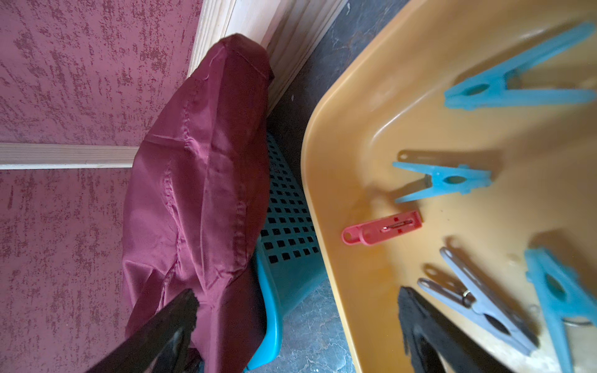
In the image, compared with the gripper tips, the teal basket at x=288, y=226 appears higher.
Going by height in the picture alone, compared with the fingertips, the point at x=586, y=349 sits lower.
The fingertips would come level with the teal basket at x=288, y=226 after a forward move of 0.10 m.
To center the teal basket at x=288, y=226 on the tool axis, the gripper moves 0.01 m left and 0.04 m down.
